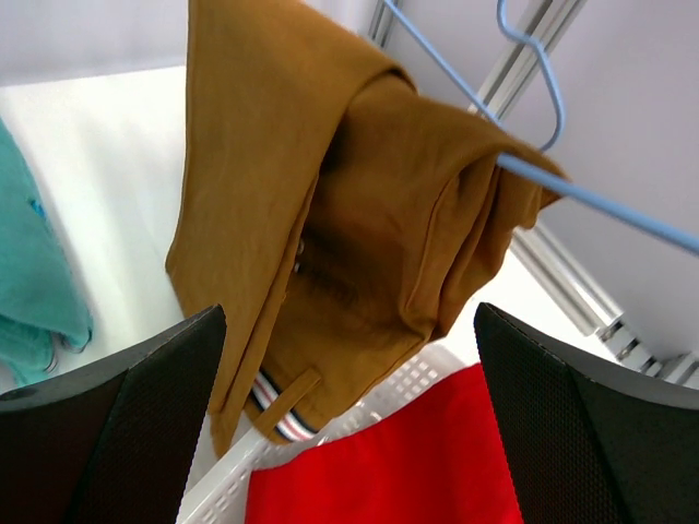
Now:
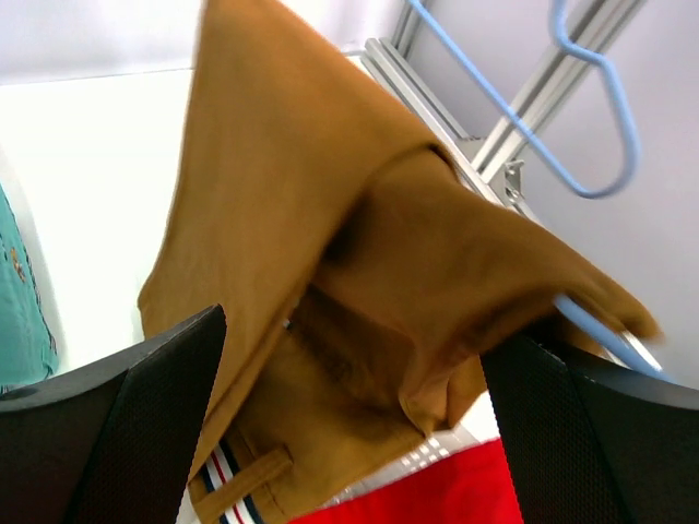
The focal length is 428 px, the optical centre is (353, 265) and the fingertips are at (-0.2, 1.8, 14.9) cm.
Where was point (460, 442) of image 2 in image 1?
[450, 367]
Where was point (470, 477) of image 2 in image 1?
[463, 392]
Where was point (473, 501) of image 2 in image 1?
[470, 410]
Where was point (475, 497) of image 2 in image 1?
[471, 407]
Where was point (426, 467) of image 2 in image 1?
[422, 393]
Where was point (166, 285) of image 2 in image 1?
[190, 246]
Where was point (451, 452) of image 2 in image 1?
[443, 375]
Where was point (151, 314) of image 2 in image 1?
[180, 276]
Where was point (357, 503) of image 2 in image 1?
[370, 431]
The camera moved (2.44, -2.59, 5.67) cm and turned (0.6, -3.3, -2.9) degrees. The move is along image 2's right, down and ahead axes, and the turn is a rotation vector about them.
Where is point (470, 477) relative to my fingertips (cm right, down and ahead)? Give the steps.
In image 1: (463, 392)
Lens distortion: small
Corrected for the turn = (463, 392) rotated by (-0.6, 3.3, 2.9) degrees = (483, 405)
Disparity in y = 405 - 477 = -72 px
Pixels from centre = 405 - 265 = 140 px
Depth = (focal length × move down - pixels from centre × move ahead) / disparity = (428 × (-2.59) - 140 × 5.67) / (-72) = (-1108.52 - 793.8) / (-72) = -1902.32 / (-72) = 26.4 cm
Right of the camera = (x - centre x) × depth / focal length = (470 - 353) × 26.4 / 428 = 7.2 cm
Down from the camera = (y - centre y) × depth / focal length = (477 - 265) × 26.4 / 428 = 13.1 cm
Offset = (right, down, depth) - fingertips = (7.2, 13.1, 26.4) - (-0.2, 1.8, 14.9) = (7.4, 11.3, 11.5) cm
Is that point where the fingertips would close? no
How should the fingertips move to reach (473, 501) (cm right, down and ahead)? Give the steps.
In image 1: (470, 410)
Lens distortion: small
Corrected for the turn = (470, 410) rotated by (-0.6, 3.3, 2.9) degrees = (490, 424)
Disparity in y = 424 - 501 = -77 px
Pixels from centre = 424 - 265 = 159 px
Depth = (focal length × move down - pixels from centre × move ahead) / disparity = (428 × (-2.59) - 159 × 5.67) / (-77) = (-1108.52 - 901.53) / (-77) = -2010.05 / (-77) = 26.1 cm
Right of the camera ≈ 7.4 cm
Down from the camera ≈ 14.6 cm
Offset = (right, down, depth) - fingertips = (7.4, 14.6, 26.1) - (-0.2, 1.8, 14.9) = (7.6, 12.8, 11.2) cm
Is that point where the fingertips would close? no
